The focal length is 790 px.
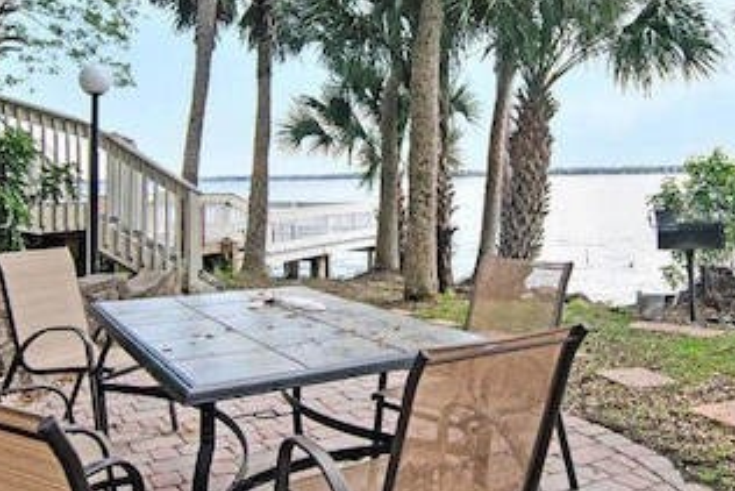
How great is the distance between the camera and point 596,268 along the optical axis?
56.1 feet

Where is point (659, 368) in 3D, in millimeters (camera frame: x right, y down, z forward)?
(1968, 821, 5285)

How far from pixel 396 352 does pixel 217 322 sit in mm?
908

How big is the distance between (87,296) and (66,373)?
6.51 feet

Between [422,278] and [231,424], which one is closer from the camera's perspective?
[231,424]

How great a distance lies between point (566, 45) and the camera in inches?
418

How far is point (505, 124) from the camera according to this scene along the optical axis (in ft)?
36.7

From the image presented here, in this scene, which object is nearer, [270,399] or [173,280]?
[270,399]

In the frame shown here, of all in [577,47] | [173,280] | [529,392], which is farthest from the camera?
[577,47]

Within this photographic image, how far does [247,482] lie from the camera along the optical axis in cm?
238

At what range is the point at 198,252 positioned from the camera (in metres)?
7.67

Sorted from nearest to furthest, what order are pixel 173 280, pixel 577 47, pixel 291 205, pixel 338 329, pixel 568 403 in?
pixel 338 329
pixel 568 403
pixel 173 280
pixel 577 47
pixel 291 205

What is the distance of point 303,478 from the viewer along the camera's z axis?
2.40 metres

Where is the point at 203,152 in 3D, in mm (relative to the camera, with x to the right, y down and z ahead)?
(-2409, -1410, 11899)

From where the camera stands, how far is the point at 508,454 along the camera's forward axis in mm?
2067

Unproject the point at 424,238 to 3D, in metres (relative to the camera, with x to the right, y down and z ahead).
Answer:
(0.63, -0.09, 8.50)

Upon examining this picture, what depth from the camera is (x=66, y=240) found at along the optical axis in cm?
734

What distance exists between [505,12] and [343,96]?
4.86m

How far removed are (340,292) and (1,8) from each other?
16.4ft

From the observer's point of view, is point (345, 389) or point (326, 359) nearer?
point (326, 359)

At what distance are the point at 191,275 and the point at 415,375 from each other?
6.07 metres

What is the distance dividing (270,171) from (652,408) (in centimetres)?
921

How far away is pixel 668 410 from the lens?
169 inches
